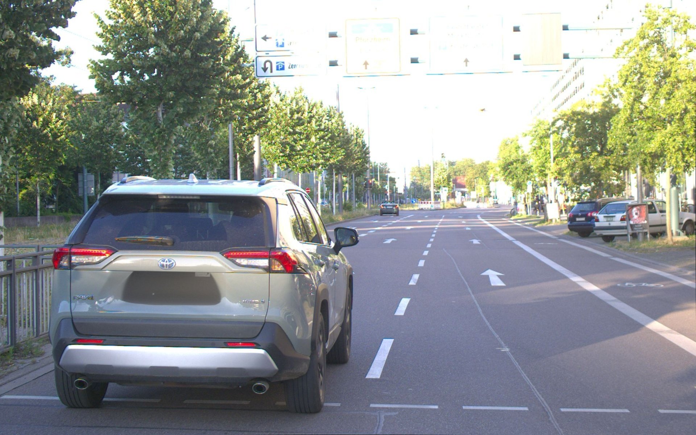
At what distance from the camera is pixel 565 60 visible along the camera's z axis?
3968 cm

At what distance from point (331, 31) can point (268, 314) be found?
110 feet

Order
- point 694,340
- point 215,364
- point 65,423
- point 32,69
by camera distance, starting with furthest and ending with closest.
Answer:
point 32,69 > point 694,340 > point 65,423 > point 215,364

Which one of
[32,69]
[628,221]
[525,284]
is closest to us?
[32,69]

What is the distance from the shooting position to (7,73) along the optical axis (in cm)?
1718

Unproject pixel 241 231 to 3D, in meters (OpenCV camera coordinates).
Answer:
(-0.64, 0.11, 7.71)

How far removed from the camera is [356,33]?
40.2 m

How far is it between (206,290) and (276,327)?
18.9 inches

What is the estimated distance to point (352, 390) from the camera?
10.5 m

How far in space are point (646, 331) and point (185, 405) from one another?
9.24 m

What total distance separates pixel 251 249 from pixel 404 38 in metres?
33.1

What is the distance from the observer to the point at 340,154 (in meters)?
77.3

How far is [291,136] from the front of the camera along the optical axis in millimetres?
57020

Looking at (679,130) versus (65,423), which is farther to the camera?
(679,130)

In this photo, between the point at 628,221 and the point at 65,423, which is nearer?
the point at 65,423

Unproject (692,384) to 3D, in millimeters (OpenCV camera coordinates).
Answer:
(3091, 1519, 11077)

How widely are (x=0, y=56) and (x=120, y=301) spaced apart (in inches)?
426

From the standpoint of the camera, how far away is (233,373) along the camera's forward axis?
740 cm

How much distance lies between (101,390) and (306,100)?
5051 cm

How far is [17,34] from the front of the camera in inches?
662

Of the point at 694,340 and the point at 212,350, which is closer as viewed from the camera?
the point at 212,350

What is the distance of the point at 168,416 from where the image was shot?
25.5 ft

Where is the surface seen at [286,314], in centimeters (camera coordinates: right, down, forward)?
(-36, 61, 752)
